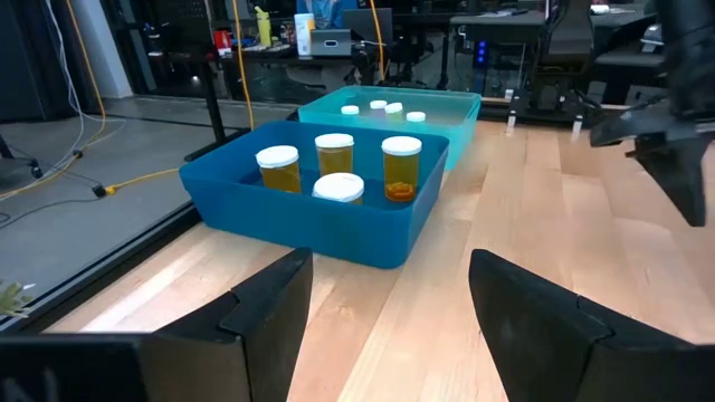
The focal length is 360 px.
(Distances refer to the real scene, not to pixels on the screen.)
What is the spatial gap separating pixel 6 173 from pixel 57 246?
4.255 feet

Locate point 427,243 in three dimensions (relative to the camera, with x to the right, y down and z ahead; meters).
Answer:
(0.067, 0.039, 0.362)

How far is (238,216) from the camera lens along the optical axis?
0.366 m

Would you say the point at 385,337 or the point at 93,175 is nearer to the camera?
the point at 385,337

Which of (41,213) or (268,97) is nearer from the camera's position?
(41,213)

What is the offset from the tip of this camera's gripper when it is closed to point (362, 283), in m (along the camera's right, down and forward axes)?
(-0.008, 0.049, 0.207)

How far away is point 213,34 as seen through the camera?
207.6 centimetres

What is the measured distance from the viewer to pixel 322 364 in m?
0.247

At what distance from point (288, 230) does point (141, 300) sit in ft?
0.451

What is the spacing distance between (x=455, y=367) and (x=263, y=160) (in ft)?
0.892

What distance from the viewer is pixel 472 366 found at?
9.50 inches

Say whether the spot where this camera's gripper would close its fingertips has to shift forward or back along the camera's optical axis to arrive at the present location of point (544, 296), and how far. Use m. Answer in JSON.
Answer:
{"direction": "back", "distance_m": 0.036}

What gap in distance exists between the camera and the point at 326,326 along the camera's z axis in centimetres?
27.6

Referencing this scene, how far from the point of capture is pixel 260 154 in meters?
0.395

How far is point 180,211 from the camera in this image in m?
0.406

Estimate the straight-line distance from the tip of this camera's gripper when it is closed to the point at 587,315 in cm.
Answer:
5.4

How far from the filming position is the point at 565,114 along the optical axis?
2.087 ft

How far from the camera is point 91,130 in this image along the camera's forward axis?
3293mm

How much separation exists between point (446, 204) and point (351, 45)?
166.2 cm

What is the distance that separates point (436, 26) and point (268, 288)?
107.56 inches

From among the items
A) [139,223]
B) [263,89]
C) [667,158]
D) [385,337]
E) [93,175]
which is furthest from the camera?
[263,89]

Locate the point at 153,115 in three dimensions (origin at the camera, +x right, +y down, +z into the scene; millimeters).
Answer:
(-2073, -899, 3597)

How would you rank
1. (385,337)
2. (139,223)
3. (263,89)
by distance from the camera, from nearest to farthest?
1. (385,337)
2. (139,223)
3. (263,89)

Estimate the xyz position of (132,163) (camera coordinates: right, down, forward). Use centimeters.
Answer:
(-163.7, -29.9, 257.6)

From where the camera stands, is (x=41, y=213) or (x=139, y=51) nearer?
(x=41, y=213)

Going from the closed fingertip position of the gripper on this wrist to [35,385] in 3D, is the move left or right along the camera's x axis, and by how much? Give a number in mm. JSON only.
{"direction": "left", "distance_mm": 43}

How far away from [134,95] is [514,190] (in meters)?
4.893
